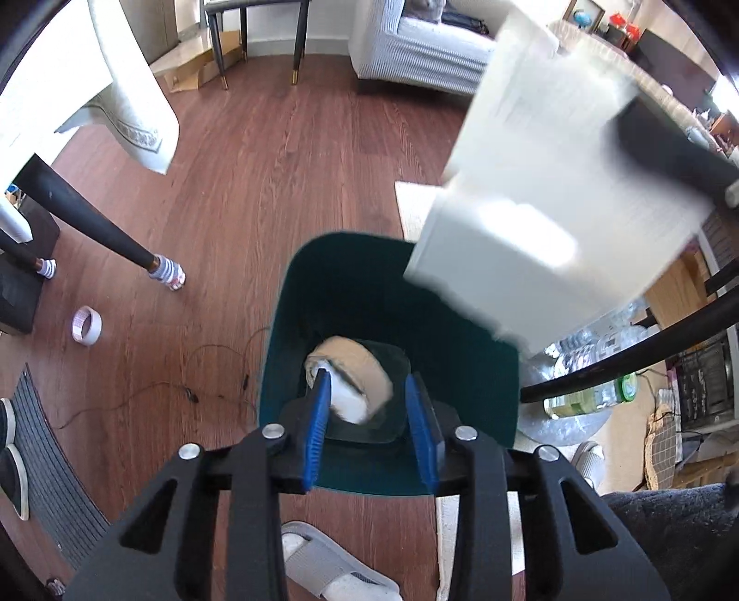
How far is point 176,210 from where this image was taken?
0.56m

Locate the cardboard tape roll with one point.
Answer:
(354,380)

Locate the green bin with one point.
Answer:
[462, 370]

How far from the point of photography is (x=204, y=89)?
799 mm

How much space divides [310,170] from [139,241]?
47.4 cm

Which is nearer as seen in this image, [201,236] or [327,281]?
[327,281]

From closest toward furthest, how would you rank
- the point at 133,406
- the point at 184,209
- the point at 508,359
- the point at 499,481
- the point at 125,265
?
the point at 499,481 < the point at 508,359 < the point at 133,406 < the point at 125,265 < the point at 184,209

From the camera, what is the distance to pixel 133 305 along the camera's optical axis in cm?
45.8

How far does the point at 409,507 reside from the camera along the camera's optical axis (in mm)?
414

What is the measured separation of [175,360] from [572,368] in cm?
71.3

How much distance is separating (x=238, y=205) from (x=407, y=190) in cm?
42.0

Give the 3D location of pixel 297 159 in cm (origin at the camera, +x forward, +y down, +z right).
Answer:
(67.1, -39.1, -18.6)

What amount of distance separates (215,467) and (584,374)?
0.36 metres

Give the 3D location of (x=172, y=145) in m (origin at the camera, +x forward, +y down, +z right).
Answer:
(0.235, -0.189, -0.228)

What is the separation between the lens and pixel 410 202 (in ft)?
2.19

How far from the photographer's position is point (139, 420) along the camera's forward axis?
14.98 inches

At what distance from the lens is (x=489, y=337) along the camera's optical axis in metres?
0.29

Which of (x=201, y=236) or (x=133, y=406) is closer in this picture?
(x=133, y=406)

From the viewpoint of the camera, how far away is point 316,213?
61.1 cm
